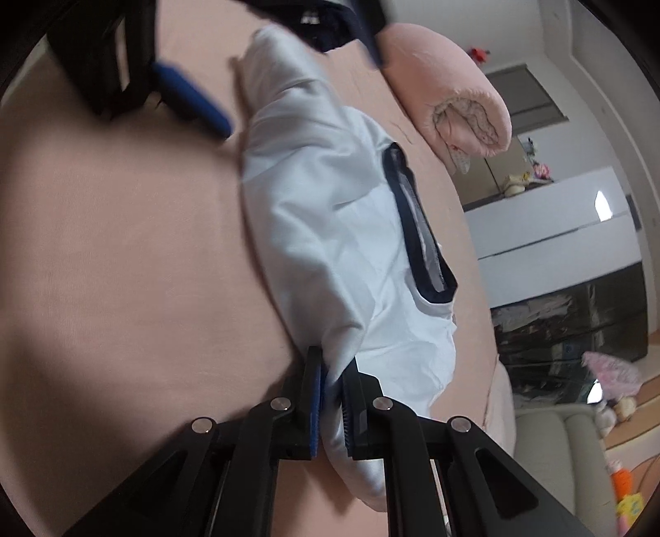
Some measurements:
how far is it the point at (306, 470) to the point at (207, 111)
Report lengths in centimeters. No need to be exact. 18 cm
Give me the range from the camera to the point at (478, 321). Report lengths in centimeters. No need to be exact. 59 cm
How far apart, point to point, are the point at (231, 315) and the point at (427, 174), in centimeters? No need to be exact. 60 cm
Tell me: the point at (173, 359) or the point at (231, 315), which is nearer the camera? the point at (173, 359)
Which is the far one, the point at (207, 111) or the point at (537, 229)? the point at (537, 229)
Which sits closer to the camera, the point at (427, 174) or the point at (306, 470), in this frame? the point at (306, 470)
